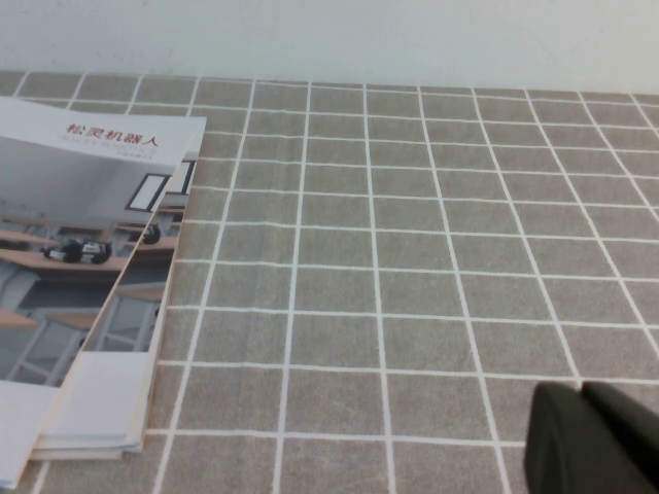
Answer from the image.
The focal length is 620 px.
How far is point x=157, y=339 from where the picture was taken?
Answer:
~31.7 centimeters.
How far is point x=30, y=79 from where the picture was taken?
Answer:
~51.0 centimeters.
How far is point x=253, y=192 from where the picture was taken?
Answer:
~42.0 centimeters.
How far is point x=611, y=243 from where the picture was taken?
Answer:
~40.6 centimeters.
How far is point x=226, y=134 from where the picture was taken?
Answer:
~47.3 centimeters.
